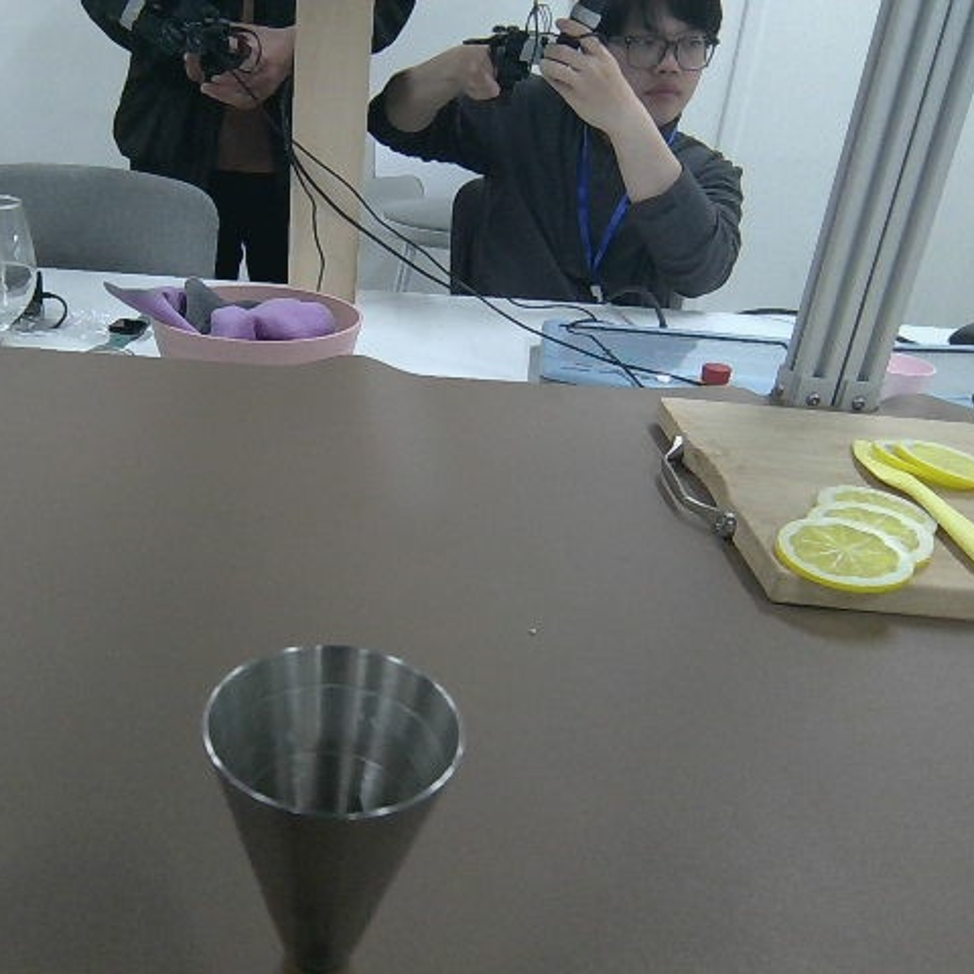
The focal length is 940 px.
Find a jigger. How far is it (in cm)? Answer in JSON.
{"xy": [331, 780], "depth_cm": 19.6}
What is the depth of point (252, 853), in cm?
17.0
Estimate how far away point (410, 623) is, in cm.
41.1
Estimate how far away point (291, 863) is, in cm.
16.1
